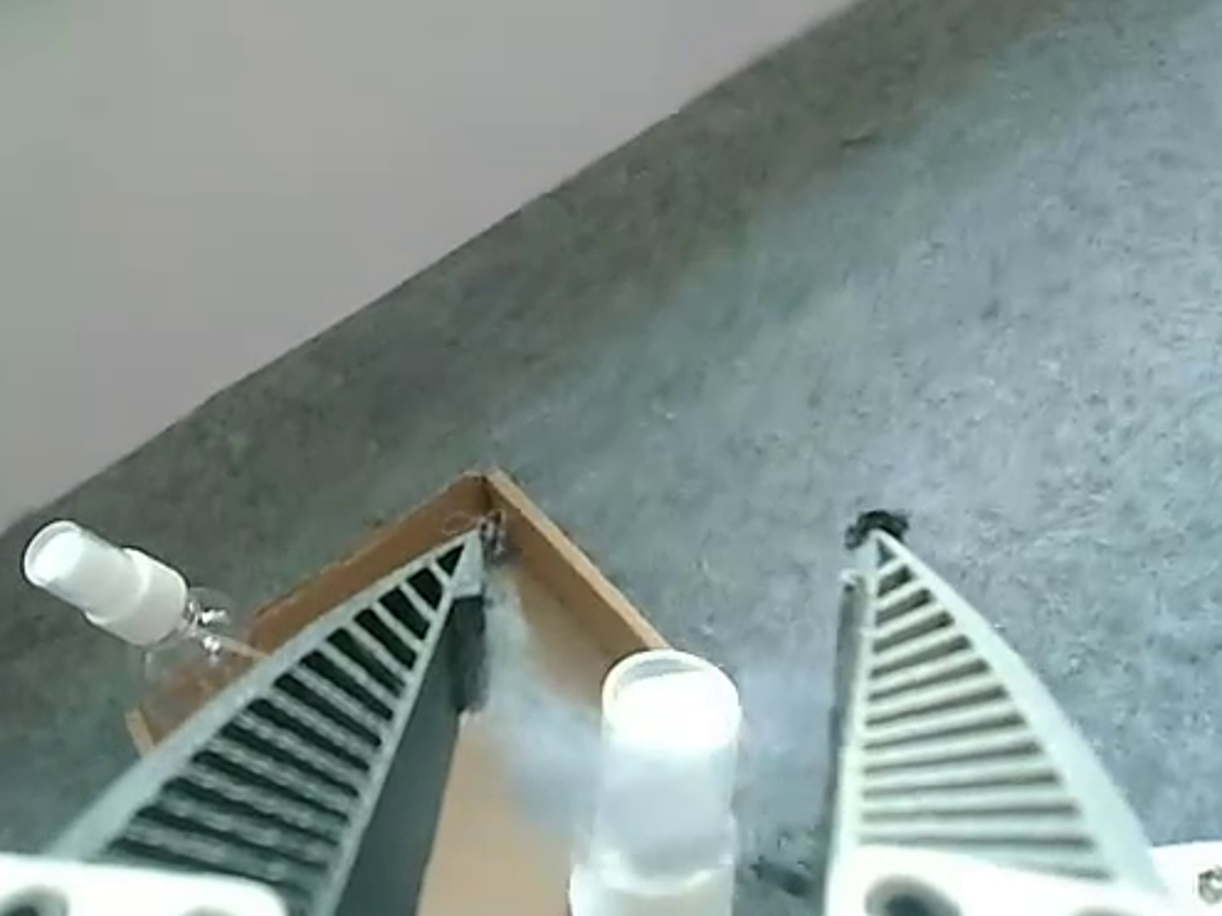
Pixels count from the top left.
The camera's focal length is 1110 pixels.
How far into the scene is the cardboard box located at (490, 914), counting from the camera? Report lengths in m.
Approx. 0.344 m
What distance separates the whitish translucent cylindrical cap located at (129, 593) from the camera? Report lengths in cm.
Approx. 29.6 cm
